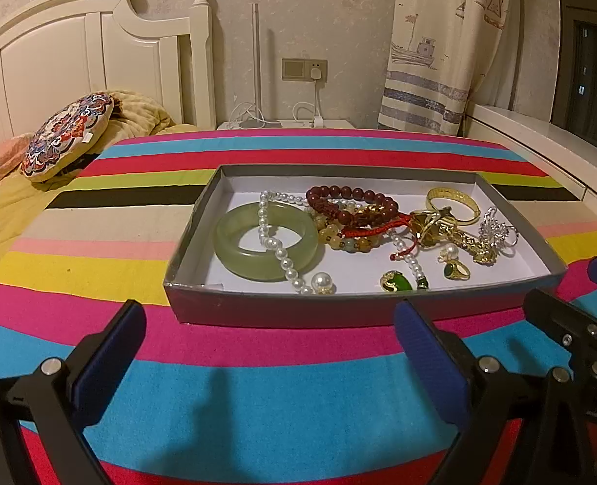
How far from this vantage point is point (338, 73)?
104.7 centimetres

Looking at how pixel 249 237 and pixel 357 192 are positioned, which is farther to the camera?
pixel 357 192

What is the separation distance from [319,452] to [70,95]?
1433 millimetres

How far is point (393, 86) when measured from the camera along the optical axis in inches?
32.88

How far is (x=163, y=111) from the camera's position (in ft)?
3.169

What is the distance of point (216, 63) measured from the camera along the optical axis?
3.189 ft

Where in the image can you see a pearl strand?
(279, 250)

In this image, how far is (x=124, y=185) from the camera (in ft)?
1.055

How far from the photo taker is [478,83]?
600 millimetres

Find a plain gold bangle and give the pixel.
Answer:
(455, 201)

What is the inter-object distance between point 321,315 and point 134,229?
19.2cm

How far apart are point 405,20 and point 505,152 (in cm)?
54.3

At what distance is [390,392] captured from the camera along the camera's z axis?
0.468 ft

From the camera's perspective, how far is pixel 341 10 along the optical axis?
0.890 metres

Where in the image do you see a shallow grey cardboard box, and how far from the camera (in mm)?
[193, 302], 161 mm

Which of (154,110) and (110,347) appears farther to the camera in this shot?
(154,110)

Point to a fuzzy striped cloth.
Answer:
(271, 405)

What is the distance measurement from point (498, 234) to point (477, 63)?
0.594 m

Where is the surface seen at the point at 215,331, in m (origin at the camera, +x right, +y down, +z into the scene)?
(-0.049, 0.054, 0.171)

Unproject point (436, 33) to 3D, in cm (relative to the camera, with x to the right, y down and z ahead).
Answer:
(43.7, -61.1, 67.9)

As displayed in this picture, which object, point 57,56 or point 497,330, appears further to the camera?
point 57,56
